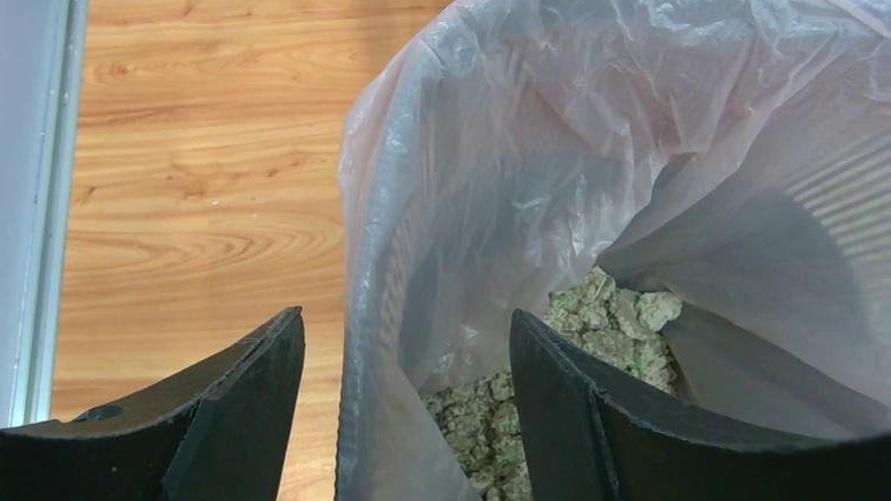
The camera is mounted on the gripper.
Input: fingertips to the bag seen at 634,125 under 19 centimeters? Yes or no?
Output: Yes
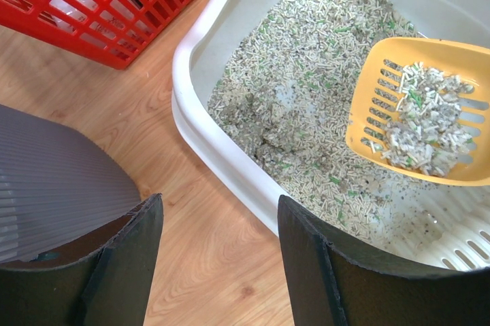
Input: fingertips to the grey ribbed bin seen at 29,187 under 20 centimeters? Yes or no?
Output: Yes
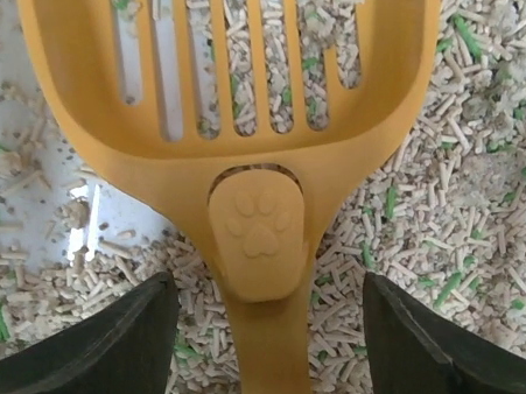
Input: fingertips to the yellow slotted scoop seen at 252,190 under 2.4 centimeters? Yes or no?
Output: No
